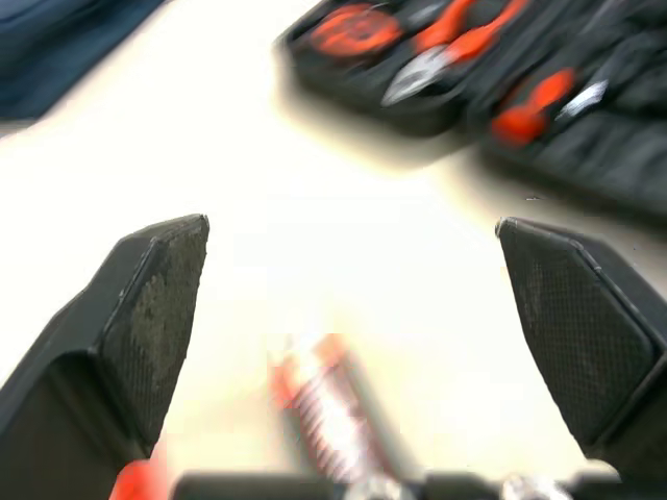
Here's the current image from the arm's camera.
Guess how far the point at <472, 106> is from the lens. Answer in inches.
8.9 in.
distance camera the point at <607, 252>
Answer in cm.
6.9 cm.
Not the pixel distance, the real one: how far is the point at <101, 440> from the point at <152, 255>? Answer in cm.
2.9 cm.
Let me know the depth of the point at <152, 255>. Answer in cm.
6.7 cm.
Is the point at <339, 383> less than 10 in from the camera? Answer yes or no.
Yes.
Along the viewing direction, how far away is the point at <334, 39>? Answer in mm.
284 mm.
